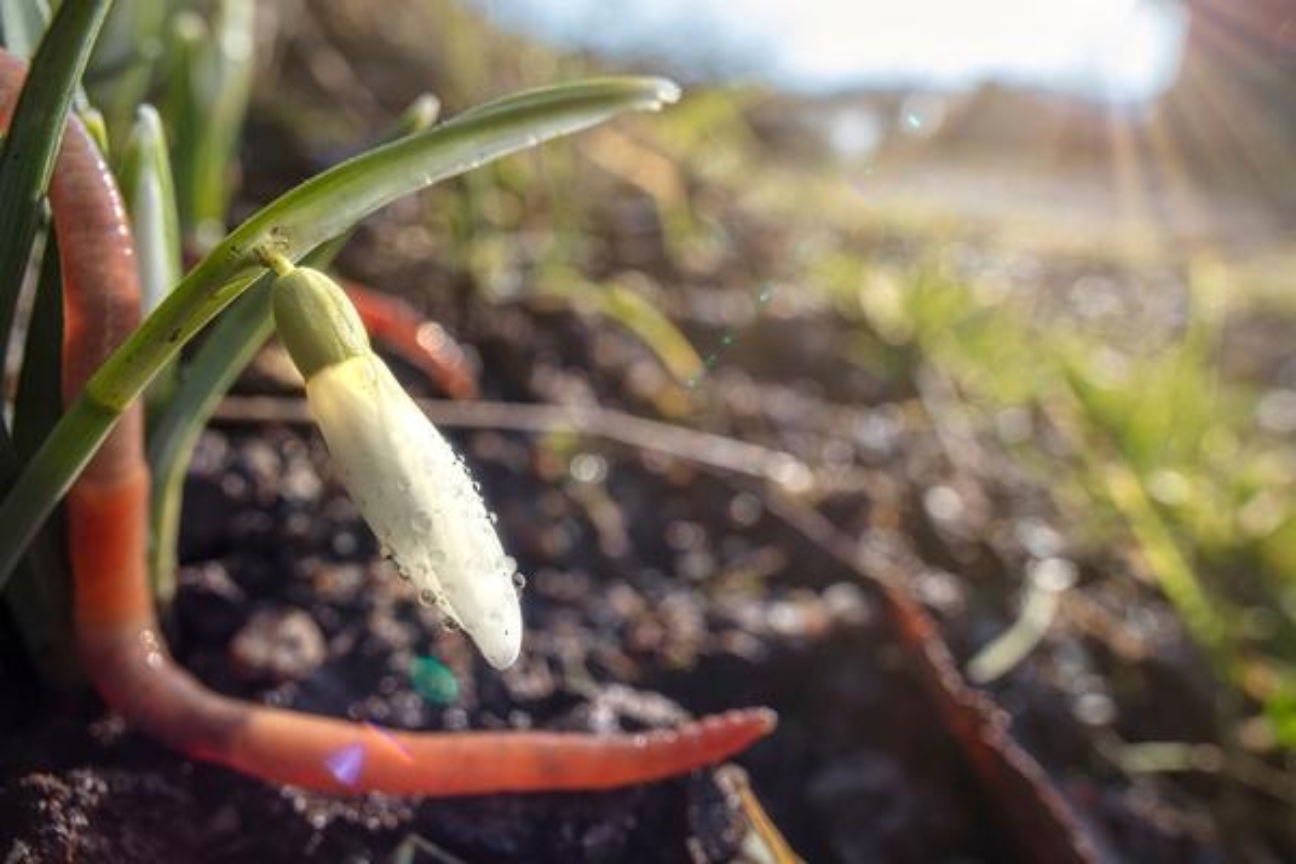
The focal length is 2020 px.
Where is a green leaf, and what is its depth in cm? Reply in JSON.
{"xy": [219, 379], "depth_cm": 15.1}
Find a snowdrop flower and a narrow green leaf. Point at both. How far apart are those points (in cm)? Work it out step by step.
Snowdrop flower: at (398, 467), depth ≈ 11.0 cm
Narrow green leaf: at (355, 204), depth ≈ 12.2 cm
Offset in the image plane ≈ 1.6 cm
Depth offset = 12.2 - 11.0 = 1.2 cm
Total distance = sqrt(offset in the image plane^2 + depth offset^2) = sqrt(1.6^2 + 1.2^2) = 2.0 cm
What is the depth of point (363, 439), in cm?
10.9
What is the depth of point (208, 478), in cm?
18.4
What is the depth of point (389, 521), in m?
0.110
